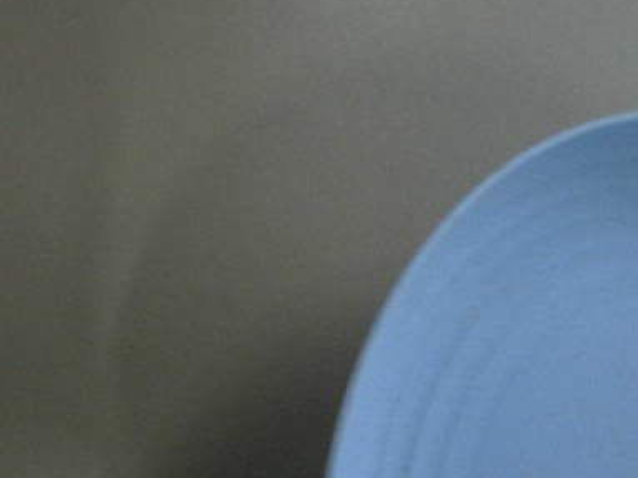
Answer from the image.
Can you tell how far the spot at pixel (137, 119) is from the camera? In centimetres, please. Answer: 22.7cm
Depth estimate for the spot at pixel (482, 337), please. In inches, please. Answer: 7.6in
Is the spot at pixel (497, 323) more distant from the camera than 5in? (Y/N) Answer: Y
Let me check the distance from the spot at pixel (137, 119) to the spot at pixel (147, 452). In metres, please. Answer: 0.095m
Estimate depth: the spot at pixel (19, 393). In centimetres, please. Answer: 20.4cm
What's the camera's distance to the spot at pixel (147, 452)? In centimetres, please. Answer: 21.4cm
